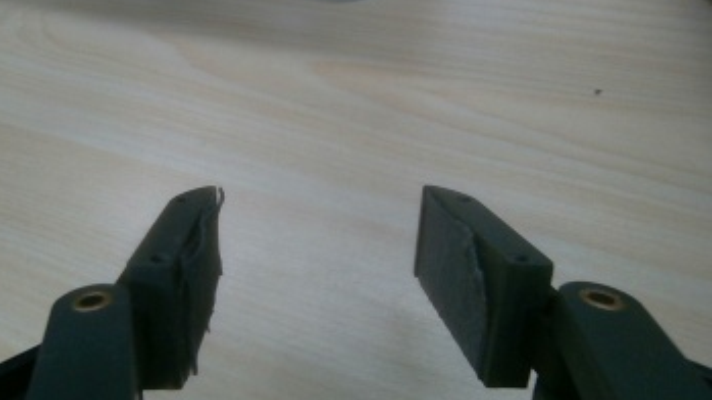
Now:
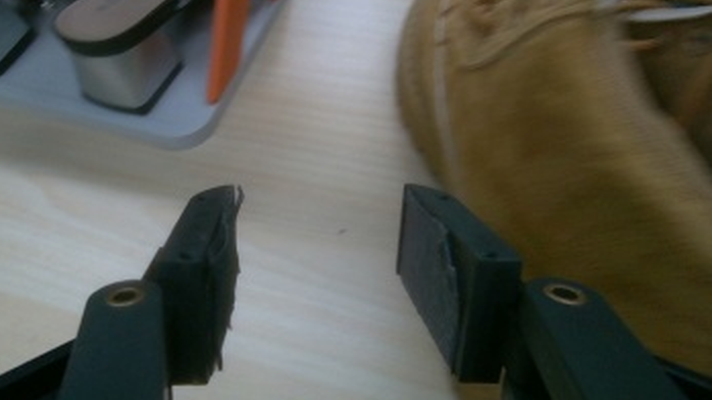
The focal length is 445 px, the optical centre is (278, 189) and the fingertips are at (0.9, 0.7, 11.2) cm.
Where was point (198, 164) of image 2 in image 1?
[376, 16]
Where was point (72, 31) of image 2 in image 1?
out of view
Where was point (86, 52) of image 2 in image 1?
out of view
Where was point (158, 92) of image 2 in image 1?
out of view
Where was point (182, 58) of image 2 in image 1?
out of view
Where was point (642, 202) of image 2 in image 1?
out of view
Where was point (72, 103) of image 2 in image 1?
out of view
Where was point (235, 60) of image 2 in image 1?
out of view
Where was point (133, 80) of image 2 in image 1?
out of view
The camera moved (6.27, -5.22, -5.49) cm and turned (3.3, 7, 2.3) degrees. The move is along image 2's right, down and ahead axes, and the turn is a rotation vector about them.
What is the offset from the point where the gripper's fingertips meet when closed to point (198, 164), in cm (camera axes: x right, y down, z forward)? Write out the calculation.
Match in image 1: (376, 16)
Lens distortion: small
Corrected for the turn = (376, 16) rotated by (-3.3, -7, -2.3) degrees = (313, 45)
Disparity in y = 45 − 164 = -119 px
Pixels from centre = 45 − 189 = -144 px
Depth = (focal length × move down − pixels from centre × move ahead) ÷ disparity = (445 × (-5.22) − (-144) × (-5.49)) ÷ (-119) = (-2322.9 − 790.56) ÷ (-119) = -3113.46 ÷ (-119) = 26.2 cm
Right of the camera = (x − centre x) × depth ÷ focal length = (198 − 278) × 26.2 ÷ 445 = -4.7 cm
Down from the camera = (y − centre y) × depth ÷ focal length = (164 − 189) × 26.2 ÷ 445 = -1.5 cm
Offset = (right, down, depth) − fingertips = (-4.7, -1.5, 26.2) − (0.9, 0.7, 11.2) = (-5.6, -2.2, 15.0) cm
Would the fingertips close on that exact spot? no
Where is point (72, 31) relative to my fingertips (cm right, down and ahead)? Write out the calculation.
Match in image 1: out of view, so can't triangulate
Depth ≈ 23.0 cm
Right of the camera ≈ -10.8 cm
Down from the camera ≈ -8.2 cm
Offset = (right, down, depth) − fingertips = (-10.8, -8.2, 23.0) − (0.9, 0.7, 11.2) = (-11.7, -8.9, 11.8) cm
Would the fingertips close on that exact spot? no
